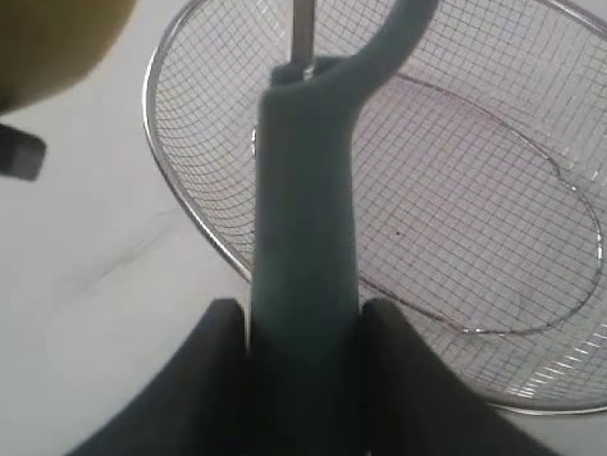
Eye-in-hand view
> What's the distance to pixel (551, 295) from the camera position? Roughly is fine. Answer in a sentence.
As far as I can tell, pixel (551, 295) is 329 mm from the camera.
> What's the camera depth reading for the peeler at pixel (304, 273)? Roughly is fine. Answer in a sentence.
The range from the camera to the peeler at pixel (304, 273) is 103 mm.
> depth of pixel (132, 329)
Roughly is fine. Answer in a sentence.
The depth of pixel (132, 329) is 356 mm.
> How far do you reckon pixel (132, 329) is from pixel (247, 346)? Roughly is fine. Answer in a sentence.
Between pixel (132, 329) and pixel (247, 346), the distance is 268 mm.
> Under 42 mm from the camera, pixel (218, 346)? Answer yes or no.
No.
